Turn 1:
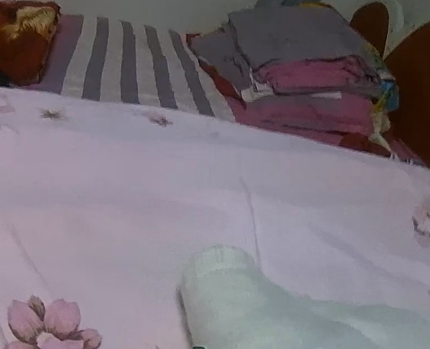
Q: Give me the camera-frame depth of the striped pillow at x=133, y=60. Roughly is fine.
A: It's about 52 inches away.
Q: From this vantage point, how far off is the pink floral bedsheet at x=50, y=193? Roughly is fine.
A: Depth: 11 inches.
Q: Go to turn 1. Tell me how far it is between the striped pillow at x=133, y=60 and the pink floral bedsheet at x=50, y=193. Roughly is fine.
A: It's about 45 inches.
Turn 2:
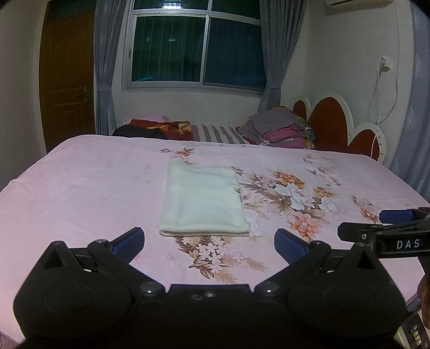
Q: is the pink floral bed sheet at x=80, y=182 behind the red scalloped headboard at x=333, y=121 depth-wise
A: nope
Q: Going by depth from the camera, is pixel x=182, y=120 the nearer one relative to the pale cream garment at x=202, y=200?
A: nope
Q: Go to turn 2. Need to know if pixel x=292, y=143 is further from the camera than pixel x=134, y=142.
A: yep
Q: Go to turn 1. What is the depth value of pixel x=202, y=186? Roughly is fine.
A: It's 13 inches away.
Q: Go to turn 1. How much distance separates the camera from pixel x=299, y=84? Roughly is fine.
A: Estimated at 51 inches.
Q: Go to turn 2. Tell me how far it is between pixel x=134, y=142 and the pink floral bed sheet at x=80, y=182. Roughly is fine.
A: Roughly 14 inches.
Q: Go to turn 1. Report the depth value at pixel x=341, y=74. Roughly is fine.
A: Its depth is about 52 inches.
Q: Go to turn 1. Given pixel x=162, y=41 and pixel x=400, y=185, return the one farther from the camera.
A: Probably pixel x=162, y=41.
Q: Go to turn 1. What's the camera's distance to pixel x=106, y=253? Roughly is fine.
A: Pixel x=106, y=253 sits about 10 inches away.
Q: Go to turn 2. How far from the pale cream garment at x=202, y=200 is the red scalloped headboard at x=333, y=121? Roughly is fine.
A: Approximately 69 inches.
